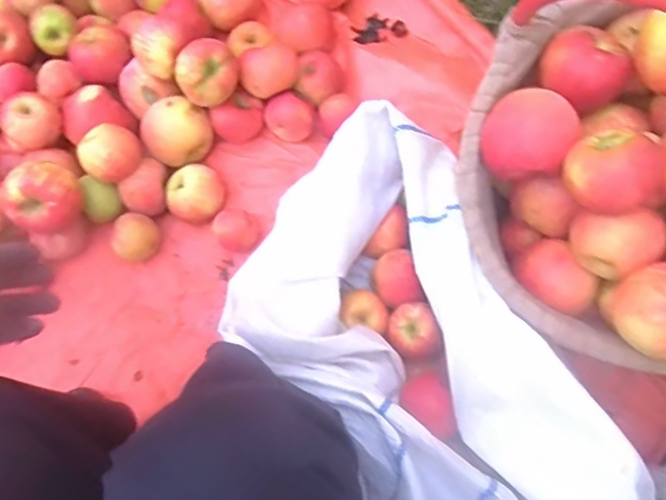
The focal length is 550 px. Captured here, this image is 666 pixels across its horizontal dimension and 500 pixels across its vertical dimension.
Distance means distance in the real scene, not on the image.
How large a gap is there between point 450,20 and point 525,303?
0.42m

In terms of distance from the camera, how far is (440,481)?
0.53m

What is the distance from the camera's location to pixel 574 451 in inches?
18.47

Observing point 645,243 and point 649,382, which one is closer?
point 645,243

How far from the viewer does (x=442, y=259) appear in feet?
1.89

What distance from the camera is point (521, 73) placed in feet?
1.77

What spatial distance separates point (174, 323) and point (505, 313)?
42.1 cm

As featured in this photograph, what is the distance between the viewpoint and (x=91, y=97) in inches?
28.29

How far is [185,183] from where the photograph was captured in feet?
2.31

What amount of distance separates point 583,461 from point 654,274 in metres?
0.17

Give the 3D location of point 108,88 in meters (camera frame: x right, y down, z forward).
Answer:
(-0.310, -0.223, 0.743)

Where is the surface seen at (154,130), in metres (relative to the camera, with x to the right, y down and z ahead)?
(-0.230, -0.153, 0.695)

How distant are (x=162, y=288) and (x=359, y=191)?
0.31m

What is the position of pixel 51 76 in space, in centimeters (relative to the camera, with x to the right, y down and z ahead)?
(-38.6, -23.7, 73.3)

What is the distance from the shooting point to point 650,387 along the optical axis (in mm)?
621

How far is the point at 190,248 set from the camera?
73.5cm

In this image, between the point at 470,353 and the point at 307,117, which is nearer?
the point at 470,353

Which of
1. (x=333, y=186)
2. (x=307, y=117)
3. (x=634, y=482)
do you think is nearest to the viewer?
(x=634, y=482)

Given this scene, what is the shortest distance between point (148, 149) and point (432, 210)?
0.38 m

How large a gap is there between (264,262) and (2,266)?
0.26 meters

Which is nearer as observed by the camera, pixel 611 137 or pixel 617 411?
pixel 611 137

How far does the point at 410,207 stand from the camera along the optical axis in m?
0.60

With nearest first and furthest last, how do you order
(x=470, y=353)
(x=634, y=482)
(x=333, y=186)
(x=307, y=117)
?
(x=634, y=482), (x=470, y=353), (x=333, y=186), (x=307, y=117)
